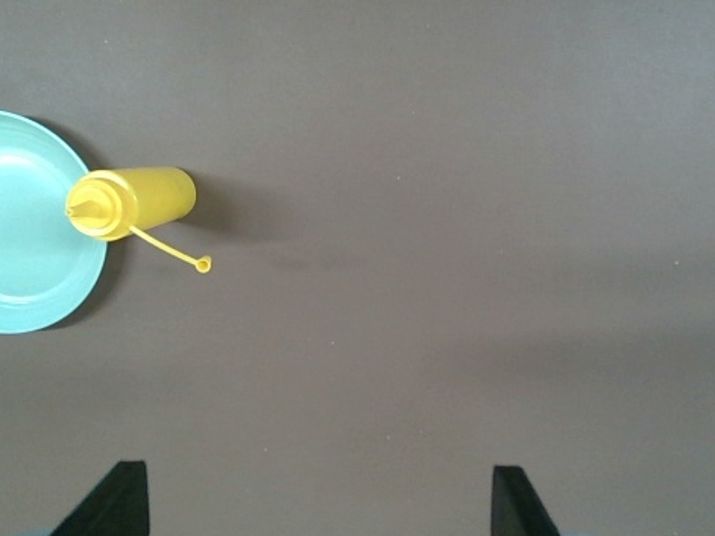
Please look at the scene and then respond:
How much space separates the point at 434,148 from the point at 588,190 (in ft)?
0.47

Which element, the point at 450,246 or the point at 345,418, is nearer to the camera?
the point at 450,246

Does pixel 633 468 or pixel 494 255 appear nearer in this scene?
pixel 494 255

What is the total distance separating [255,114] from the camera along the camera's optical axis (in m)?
0.51

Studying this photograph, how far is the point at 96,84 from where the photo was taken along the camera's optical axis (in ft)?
1.69

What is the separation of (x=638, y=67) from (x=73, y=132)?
49.8 centimetres

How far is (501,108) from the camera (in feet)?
1.67

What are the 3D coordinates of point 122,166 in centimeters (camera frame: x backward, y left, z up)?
(-52.7, 21.1, 9.1)

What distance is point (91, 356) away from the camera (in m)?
0.56

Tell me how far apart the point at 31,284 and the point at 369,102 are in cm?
35.2

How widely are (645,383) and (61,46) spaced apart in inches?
24.19

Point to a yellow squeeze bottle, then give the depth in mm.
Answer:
(140, 196), 408 mm

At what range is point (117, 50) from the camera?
0.51 m

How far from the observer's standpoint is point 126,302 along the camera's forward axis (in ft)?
1.81

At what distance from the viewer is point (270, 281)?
543 millimetres

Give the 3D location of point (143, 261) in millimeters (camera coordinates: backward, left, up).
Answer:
(-544, 198, 6)

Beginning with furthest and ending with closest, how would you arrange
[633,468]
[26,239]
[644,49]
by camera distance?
[633,468]
[26,239]
[644,49]

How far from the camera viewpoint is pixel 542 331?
0.55 meters
